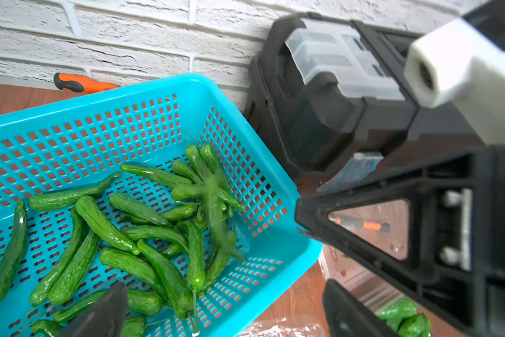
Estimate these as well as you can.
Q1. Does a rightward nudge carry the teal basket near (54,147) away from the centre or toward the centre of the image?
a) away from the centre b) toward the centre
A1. b) toward the centre

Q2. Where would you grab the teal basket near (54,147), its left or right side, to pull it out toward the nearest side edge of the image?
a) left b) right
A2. a) left

